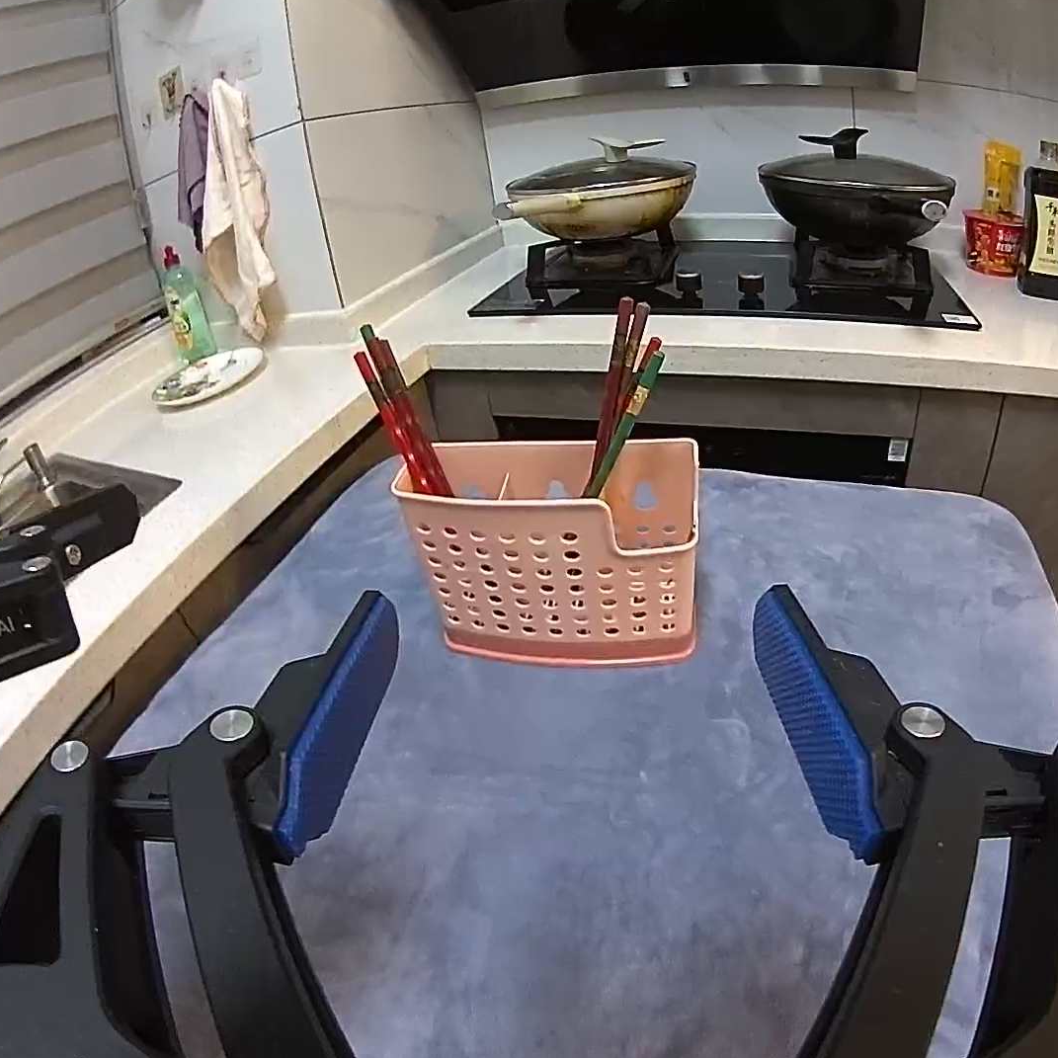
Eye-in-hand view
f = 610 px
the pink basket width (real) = 17.8 centimeters
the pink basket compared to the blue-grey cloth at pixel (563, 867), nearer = the blue-grey cloth
